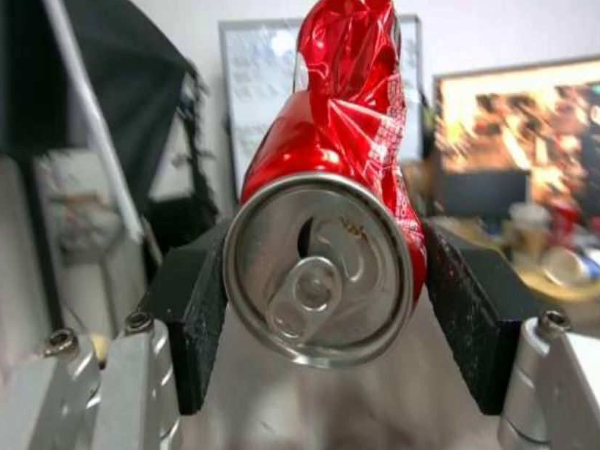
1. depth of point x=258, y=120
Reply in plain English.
The depth of point x=258, y=120 is 237.8 cm.
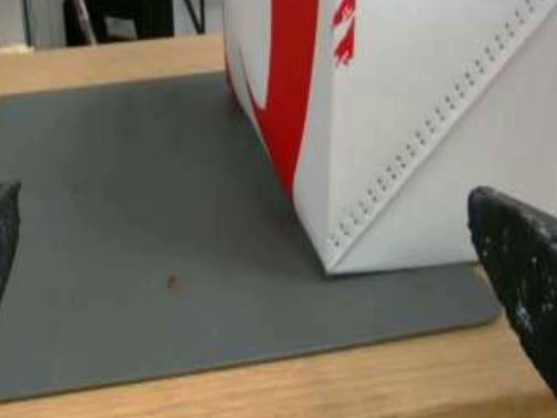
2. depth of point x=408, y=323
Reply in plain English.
The depth of point x=408, y=323 is 20.2 cm.
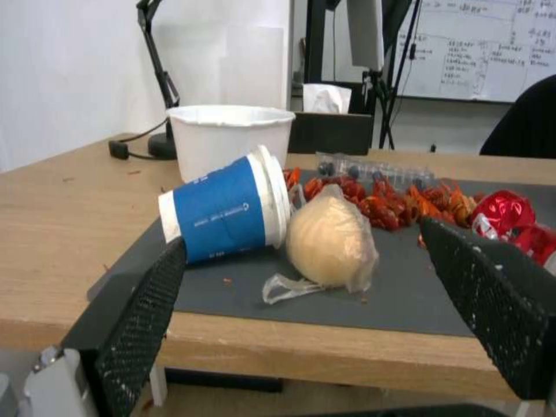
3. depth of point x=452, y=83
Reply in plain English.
The depth of point x=452, y=83 is 238.1 cm.
